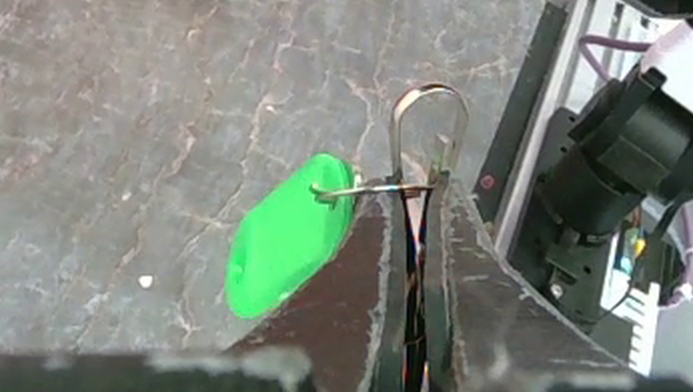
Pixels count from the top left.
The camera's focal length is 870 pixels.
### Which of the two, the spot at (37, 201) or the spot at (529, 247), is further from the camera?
The spot at (529, 247).

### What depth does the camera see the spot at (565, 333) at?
It's about 8.3 centimeters away.

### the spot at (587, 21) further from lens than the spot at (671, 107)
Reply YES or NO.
YES

